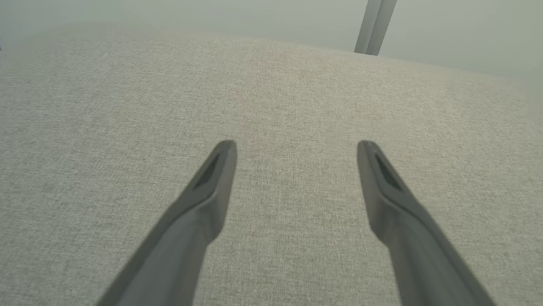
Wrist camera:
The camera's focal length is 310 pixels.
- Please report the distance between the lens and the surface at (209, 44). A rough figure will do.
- 0.39 meters.
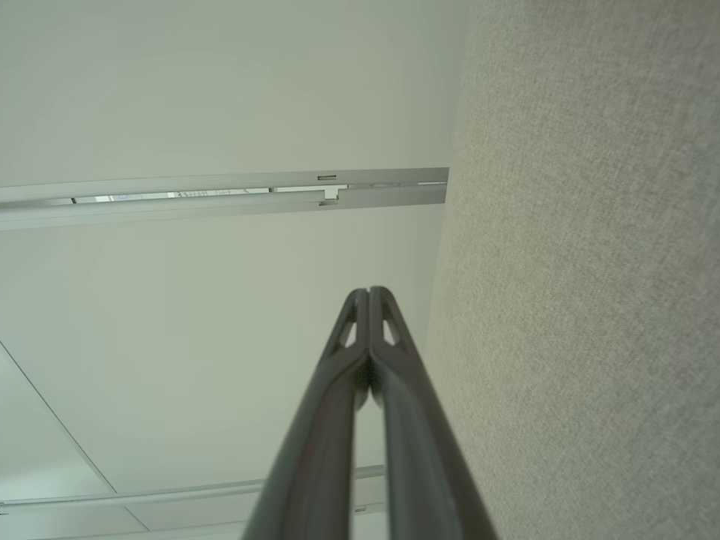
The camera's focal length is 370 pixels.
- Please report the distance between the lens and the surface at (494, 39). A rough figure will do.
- 0.26 meters.
